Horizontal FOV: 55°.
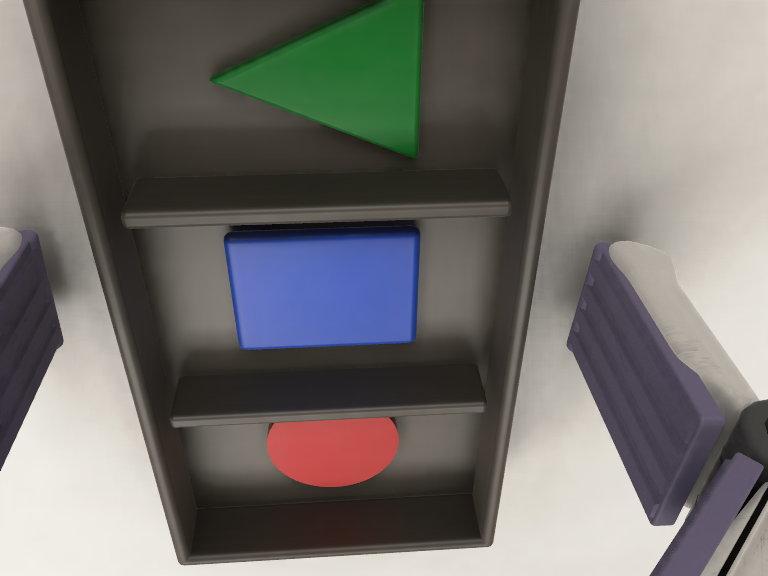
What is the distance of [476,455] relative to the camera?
167 millimetres

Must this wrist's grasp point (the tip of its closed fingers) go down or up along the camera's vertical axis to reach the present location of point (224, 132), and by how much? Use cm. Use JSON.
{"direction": "up", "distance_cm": 2.5}

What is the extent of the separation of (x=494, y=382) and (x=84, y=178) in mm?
82

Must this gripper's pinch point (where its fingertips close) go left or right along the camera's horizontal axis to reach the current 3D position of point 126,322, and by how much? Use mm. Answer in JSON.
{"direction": "left", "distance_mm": 31}

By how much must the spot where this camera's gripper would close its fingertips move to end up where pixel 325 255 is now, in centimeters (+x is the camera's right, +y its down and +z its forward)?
(0.1, -0.6, -0.8)

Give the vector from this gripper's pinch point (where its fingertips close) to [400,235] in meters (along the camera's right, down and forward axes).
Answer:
(0.014, -0.009, -0.009)

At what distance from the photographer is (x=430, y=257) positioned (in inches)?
5.25

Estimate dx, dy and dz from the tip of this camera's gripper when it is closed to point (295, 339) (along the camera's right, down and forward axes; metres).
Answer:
(-0.006, 0.010, 0.003)

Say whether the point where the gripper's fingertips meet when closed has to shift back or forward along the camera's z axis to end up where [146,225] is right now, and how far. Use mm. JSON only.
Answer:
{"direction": "back", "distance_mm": 25}

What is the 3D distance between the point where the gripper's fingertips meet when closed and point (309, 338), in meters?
0.01

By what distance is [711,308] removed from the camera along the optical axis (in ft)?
0.50

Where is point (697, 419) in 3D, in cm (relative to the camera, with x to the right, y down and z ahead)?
(4.3, 1.8, 10.0)

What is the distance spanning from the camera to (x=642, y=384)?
115 mm

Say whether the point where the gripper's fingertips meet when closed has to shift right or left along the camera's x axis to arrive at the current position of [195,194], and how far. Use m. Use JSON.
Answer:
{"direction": "left", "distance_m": 0.019}

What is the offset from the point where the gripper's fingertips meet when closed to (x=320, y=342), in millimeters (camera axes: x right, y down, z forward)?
(-1, 10, 3)

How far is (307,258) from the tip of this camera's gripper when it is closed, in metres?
0.01

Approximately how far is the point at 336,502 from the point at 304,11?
0.11 m

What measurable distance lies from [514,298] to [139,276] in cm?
6.5

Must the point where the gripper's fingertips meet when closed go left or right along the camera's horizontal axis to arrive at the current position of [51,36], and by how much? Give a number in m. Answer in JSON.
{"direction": "left", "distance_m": 0.031}

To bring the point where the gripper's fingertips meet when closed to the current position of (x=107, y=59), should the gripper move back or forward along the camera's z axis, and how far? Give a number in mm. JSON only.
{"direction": "back", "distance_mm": 28}
